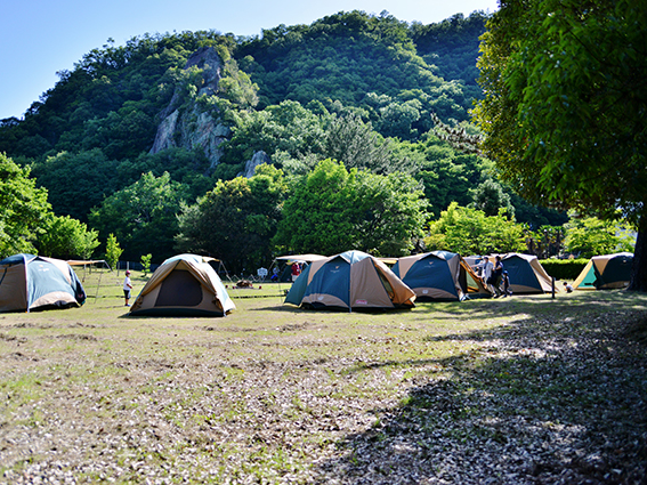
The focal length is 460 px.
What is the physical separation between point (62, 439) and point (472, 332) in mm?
9191

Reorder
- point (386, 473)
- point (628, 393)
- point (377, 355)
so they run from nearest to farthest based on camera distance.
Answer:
point (386, 473), point (628, 393), point (377, 355)

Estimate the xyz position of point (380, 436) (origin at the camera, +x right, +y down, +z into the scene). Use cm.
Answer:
(62, 213, 503)

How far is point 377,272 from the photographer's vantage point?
1628cm

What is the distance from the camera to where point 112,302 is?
66.4 ft

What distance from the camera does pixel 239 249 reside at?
47.0 metres

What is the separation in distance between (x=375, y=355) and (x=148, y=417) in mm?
4581

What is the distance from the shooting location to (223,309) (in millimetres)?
15447

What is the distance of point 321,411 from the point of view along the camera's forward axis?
5823 mm

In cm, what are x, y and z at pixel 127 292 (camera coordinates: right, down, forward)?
(-814, 208, 1867)

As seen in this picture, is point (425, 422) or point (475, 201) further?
point (475, 201)

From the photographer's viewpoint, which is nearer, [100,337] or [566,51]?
[566,51]

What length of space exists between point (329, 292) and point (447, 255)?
6265mm

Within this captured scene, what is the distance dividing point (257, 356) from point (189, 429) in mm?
3583

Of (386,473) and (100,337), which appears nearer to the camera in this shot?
(386,473)

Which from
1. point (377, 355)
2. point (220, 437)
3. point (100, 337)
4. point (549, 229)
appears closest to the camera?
point (220, 437)

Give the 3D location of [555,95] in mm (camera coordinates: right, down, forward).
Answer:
(2559, -1629, 5156)

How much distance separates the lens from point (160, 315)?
1568 cm

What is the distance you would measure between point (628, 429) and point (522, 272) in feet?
64.8

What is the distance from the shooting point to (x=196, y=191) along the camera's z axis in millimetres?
70323

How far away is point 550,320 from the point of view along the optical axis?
1281 centimetres

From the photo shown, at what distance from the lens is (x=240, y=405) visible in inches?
236

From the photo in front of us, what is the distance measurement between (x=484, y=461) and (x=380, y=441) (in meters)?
1.08
